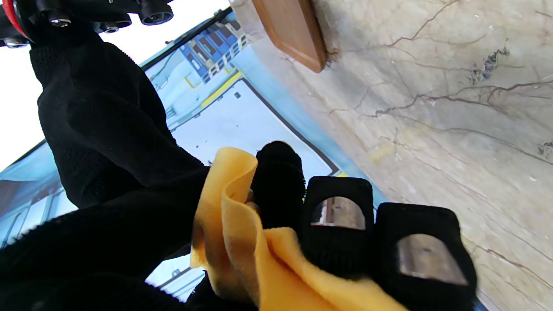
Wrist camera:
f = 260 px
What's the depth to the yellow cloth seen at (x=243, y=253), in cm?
7.4 cm
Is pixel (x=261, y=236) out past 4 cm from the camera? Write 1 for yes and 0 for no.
1
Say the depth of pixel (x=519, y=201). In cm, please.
18.7 cm
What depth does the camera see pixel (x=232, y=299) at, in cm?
8.0 cm
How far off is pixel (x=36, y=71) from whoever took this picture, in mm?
146 mm
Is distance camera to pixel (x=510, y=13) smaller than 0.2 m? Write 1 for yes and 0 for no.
1
